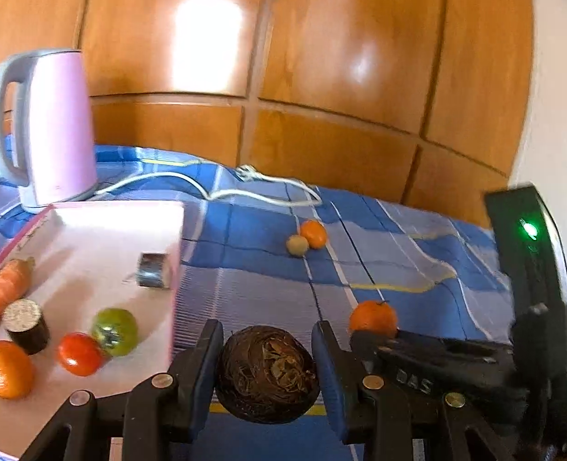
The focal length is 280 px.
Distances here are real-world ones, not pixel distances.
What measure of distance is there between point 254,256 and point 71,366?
0.222 m

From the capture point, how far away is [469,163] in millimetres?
611

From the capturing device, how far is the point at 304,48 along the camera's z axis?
462 mm

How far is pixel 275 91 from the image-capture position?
1.635ft

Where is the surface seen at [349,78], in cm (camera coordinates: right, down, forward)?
(13.5, -30.7, 49.8)

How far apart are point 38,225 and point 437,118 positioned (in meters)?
0.762

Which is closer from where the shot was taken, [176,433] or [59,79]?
[176,433]

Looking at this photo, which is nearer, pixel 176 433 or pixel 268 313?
pixel 176 433

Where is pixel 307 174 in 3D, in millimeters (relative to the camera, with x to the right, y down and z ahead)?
(50, -117, 583)

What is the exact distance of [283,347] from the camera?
0.326 ft

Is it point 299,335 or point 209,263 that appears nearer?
point 299,335

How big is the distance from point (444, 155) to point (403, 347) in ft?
2.039

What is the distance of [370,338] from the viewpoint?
17.3 cm

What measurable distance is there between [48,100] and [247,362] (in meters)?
0.402

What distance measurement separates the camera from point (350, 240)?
394mm

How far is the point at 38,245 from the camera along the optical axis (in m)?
0.227

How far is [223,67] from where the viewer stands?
46.2 cm

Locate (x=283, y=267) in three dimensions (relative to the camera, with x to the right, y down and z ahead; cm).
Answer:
(0.1, 4.0, 30.4)

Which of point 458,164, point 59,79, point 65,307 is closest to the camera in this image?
point 65,307

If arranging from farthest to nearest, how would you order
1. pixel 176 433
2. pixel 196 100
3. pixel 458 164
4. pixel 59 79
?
pixel 458 164
pixel 196 100
pixel 59 79
pixel 176 433

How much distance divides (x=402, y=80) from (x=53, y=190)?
0.670 meters

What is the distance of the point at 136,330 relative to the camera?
0.511ft

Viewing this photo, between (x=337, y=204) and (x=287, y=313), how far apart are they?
1.002ft
